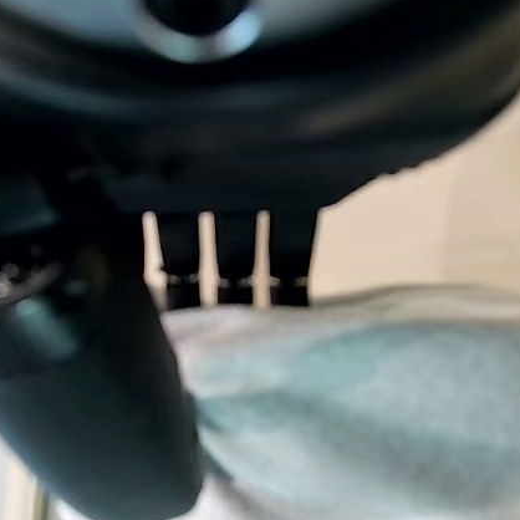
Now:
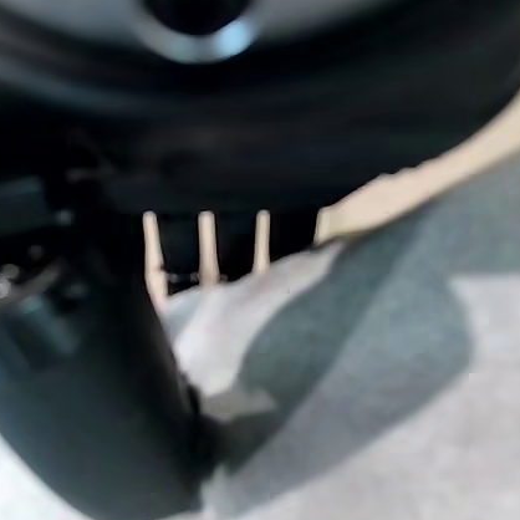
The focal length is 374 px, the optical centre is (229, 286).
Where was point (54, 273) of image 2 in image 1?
on the gripper
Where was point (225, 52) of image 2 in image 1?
moved
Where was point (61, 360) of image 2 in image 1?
on the gripper
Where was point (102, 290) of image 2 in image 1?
on the gripper
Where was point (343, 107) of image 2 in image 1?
on the gripper
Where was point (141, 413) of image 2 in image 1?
on the gripper
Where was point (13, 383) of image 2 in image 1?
on the gripper
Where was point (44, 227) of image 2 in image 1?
on the gripper
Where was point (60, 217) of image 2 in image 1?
on the gripper
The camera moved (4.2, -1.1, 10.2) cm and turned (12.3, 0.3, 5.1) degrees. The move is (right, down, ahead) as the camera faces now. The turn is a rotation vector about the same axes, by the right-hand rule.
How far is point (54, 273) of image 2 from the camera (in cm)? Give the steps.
Same point in image 1: it moves with the camera, so can't triangulate
Depth ~ 6.2 cm
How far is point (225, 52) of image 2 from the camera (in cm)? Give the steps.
Same point in image 1: it moved, so can't triangulate
Depth ~ 4.8 cm
